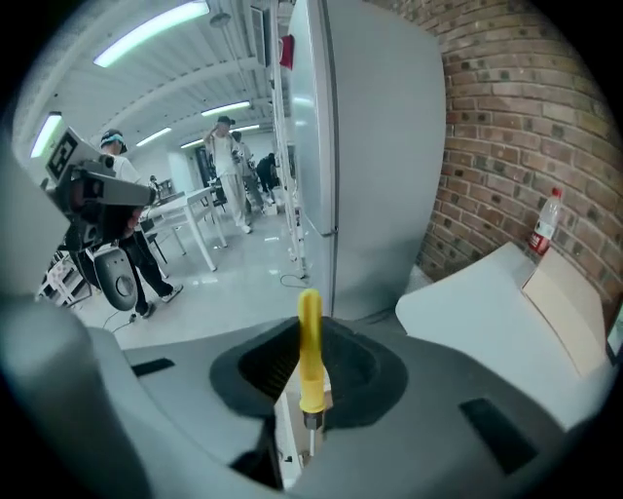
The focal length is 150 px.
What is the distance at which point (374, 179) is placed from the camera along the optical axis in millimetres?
426

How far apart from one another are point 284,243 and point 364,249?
1.32 metres

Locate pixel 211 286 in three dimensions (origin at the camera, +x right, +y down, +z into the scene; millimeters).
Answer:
(-969, 361, 1208)

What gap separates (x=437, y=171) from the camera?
0.47m

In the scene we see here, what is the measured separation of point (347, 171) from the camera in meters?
0.39

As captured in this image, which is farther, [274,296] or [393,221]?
[274,296]

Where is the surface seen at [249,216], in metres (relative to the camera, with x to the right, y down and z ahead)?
(-1.193, -0.587, 2.576)

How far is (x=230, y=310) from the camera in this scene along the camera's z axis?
1.01 m

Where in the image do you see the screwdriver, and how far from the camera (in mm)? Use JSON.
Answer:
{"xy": [310, 340], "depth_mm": 102}

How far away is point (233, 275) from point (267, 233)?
83.8 cm

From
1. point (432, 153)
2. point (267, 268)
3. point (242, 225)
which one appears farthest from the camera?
point (242, 225)

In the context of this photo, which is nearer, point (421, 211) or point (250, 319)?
point (421, 211)

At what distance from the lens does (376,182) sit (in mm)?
434

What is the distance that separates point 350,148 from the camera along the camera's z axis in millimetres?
358

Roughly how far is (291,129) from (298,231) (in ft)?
2.24

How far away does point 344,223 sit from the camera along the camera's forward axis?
1.588ft

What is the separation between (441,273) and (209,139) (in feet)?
9.10

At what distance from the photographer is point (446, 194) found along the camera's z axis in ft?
1.72
